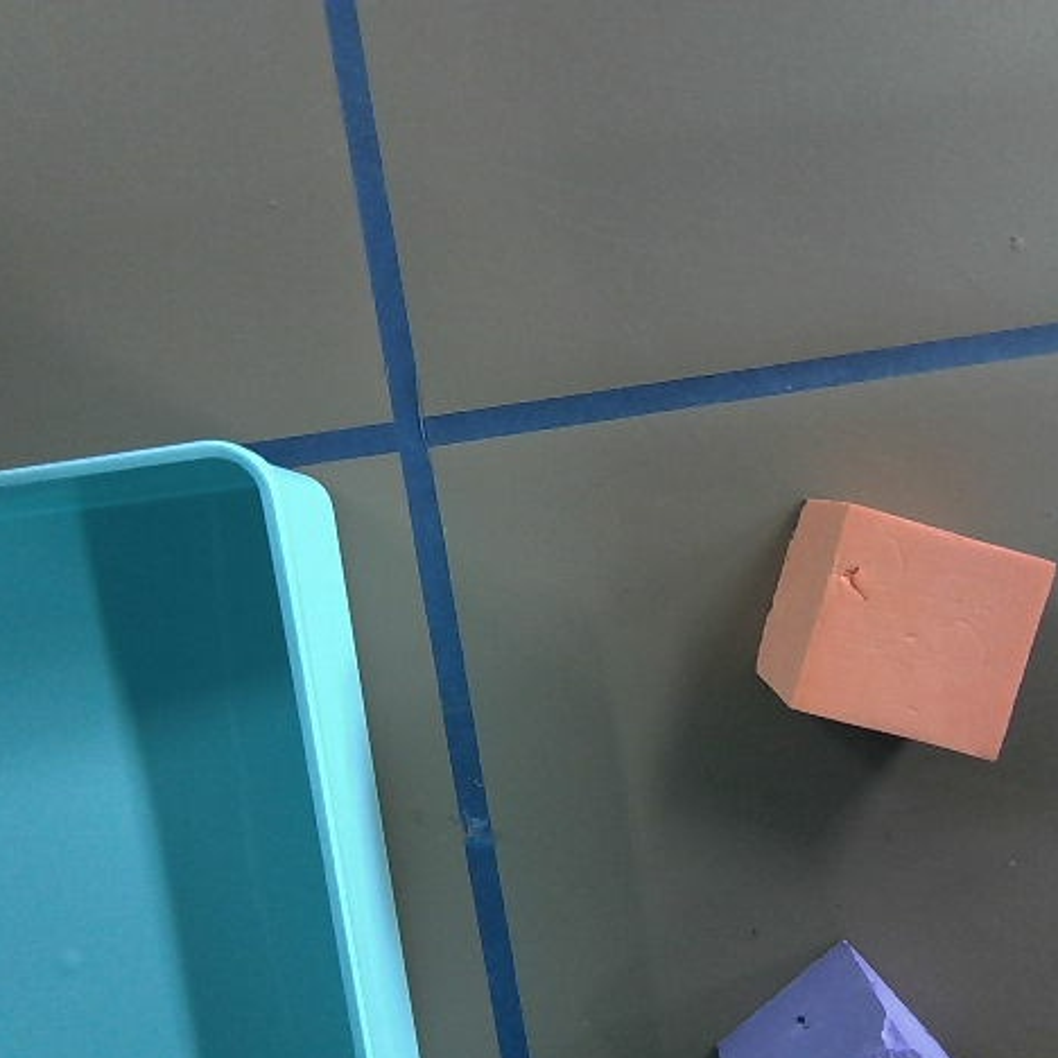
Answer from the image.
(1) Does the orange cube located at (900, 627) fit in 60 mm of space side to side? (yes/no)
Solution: no
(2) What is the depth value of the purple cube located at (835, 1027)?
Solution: 0.332 m
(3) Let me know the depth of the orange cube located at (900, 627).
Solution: 0.297 m
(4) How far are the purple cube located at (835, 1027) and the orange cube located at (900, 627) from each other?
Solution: 0.134 m
